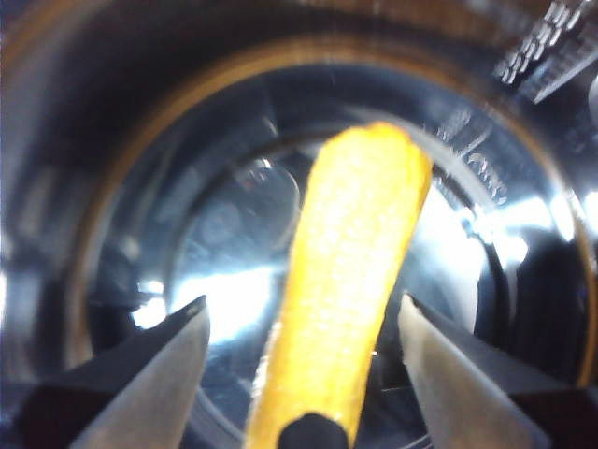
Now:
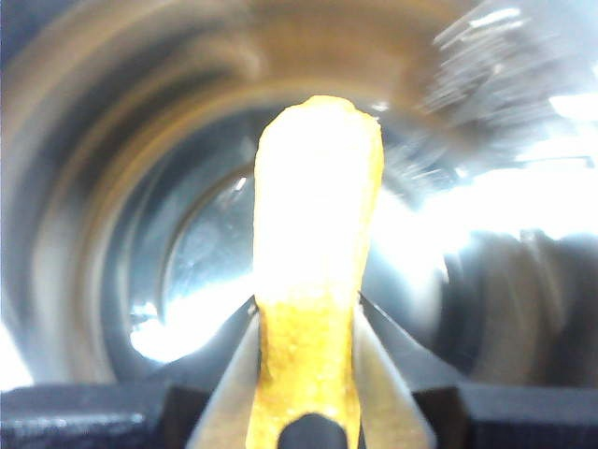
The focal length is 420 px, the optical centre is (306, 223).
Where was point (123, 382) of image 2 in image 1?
on the gripper
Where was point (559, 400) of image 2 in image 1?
on the gripper
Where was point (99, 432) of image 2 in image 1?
on the gripper
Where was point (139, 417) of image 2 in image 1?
on the gripper
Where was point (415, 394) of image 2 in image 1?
on the gripper
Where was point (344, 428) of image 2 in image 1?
moved
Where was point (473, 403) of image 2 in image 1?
on the gripper
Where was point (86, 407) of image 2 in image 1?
on the gripper
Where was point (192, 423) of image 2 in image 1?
on the gripper
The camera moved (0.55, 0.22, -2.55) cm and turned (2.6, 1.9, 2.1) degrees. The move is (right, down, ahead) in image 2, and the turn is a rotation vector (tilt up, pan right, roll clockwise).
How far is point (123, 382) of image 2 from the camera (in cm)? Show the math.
Same point in image 1: it moves with the camera, so can't triangulate
Depth by eye ~ 8.0 cm
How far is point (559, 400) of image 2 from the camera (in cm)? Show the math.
Same point in image 1: it moves with the camera, so can't triangulate
Depth by eye ~ 5.7 cm
